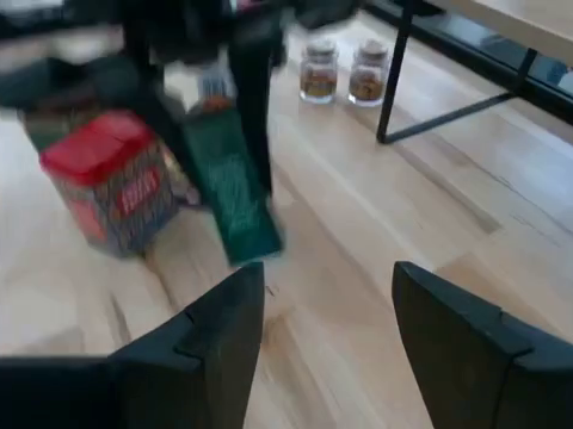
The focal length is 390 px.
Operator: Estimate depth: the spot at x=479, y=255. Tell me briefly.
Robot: Looks like 0.288m.
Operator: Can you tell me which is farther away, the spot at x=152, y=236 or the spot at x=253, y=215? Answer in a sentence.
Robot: That would be the spot at x=152, y=236.
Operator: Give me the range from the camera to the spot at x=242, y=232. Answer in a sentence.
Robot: I'd estimate 0.198m.
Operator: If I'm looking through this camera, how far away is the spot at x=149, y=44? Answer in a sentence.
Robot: It's 0.182m away.
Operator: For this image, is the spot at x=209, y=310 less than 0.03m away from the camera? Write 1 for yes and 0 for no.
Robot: 0
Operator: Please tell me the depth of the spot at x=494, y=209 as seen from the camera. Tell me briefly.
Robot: 0.321m from the camera.
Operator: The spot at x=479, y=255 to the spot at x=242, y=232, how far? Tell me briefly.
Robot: About 0.191m, straight-line.
